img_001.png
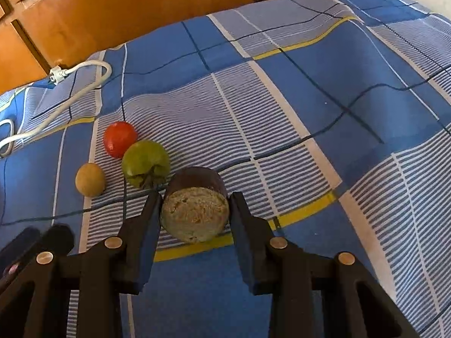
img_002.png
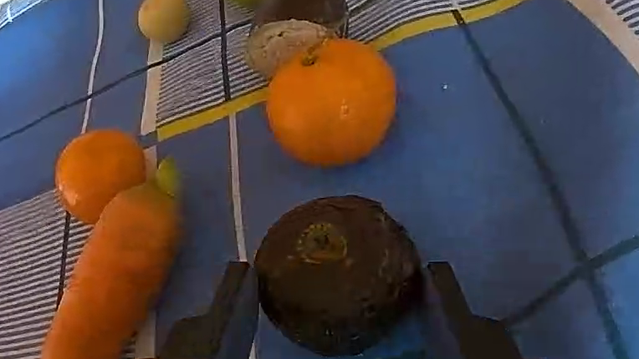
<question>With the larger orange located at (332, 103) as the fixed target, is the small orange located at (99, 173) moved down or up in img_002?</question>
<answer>up</answer>
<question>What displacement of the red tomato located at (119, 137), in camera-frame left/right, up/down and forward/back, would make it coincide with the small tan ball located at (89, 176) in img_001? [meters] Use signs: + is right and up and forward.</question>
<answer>(-0.020, -0.030, -0.016)</answer>
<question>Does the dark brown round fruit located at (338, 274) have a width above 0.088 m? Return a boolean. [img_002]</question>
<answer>False</answer>
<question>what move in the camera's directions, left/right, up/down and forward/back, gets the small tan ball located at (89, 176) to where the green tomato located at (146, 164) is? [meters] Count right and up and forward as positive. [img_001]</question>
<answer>(0.050, 0.013, -0.019)</answer>
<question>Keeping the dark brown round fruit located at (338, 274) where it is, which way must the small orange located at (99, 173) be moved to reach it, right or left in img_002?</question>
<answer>right</answer>
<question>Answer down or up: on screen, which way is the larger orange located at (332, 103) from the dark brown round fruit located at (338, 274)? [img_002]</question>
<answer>up</answer>
